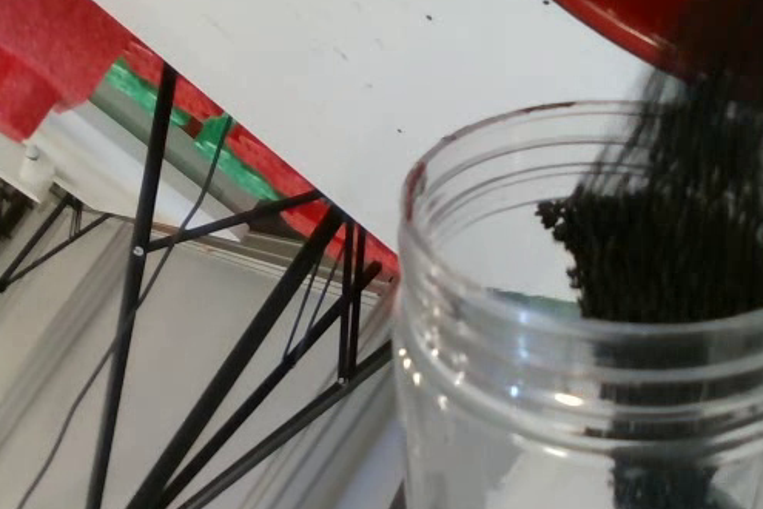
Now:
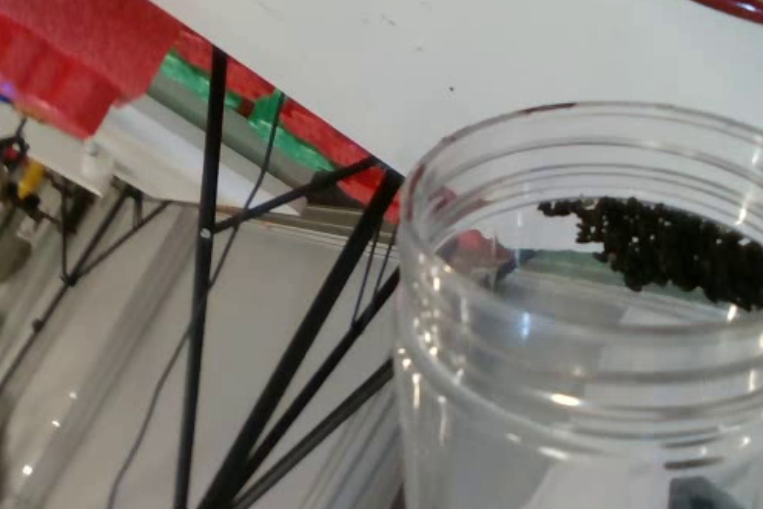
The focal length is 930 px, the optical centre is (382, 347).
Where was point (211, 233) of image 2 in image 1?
[145, 252]
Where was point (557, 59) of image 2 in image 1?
[510, 106]
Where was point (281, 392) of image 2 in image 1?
[204, 420]
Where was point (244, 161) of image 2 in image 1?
[187, 180]
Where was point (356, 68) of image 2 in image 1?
[307, 96]
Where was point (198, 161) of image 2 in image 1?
[138, 176]
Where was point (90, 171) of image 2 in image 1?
[28, 176]
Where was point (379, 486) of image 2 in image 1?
out of view
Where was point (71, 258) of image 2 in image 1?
[3, 263]
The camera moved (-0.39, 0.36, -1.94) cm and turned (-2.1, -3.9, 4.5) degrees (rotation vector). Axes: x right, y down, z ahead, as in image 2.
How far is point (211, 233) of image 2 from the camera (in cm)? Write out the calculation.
Match in image 1: (145, 252)
Lens distortion: small
Without the rotation = (145, 252) rotated by (2.1, 3.9, -4.5) degrees = (203, 235)
Parallax in x = 203 − 211 = -8 px, too small to triangulate
Depth by eye ≈ 92.0 cm
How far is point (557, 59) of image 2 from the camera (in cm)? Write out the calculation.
Match in image 1: (510, 106)
Lens distortion: small
Without the rotation = (510, 106) rotated by (2.1, 3.9, -4.5) degrees = (556, 54)
Parallax in y = 54 − 59 = -5 px, too small to triangulate
Depth by eye ≈ 44.1 cm
